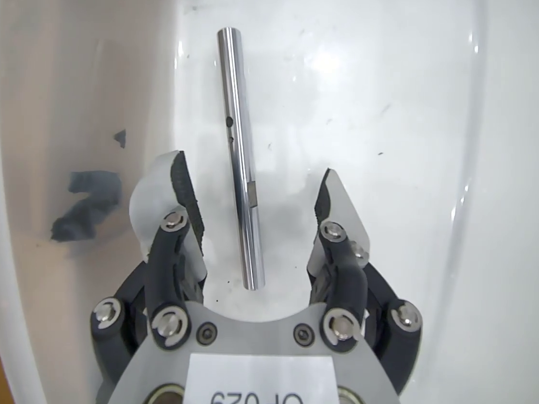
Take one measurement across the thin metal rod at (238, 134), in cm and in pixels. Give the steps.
Real size ~ 16.4 cm
Endpoints: (227, 27), (256, 289)
Size in the image = sqrt((256 - 227)**2 + (289 - 27)**2) = 264 px
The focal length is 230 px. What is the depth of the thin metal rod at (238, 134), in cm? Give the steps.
Depth = focal length * real size / size in the image = 230 * 16.4 / 264 = 14.3 cm
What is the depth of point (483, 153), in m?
0.119
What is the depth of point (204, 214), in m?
0.153
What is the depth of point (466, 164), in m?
0.122
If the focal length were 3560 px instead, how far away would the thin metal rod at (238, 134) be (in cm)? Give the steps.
Depth = focal length * real size / size in the image = 3560 * 16.4 / 264 = 221.2 cm
